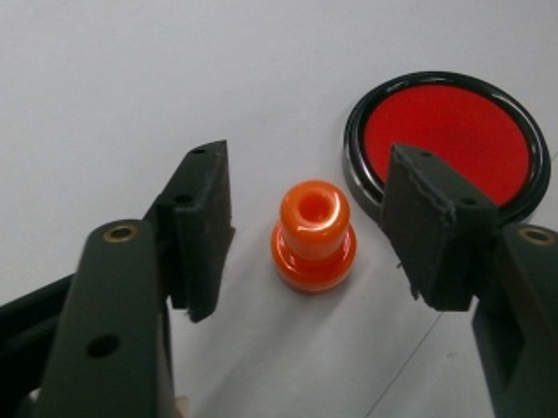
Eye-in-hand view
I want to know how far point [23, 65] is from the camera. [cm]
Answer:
around 17.5 cm
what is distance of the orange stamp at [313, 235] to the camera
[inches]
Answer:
around 3.7 in
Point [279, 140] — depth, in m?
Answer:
around 0.148 m
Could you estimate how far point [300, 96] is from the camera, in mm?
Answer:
around 158 mm
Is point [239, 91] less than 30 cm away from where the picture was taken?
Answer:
yes
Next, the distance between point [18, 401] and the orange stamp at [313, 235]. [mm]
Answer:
around 64 mm
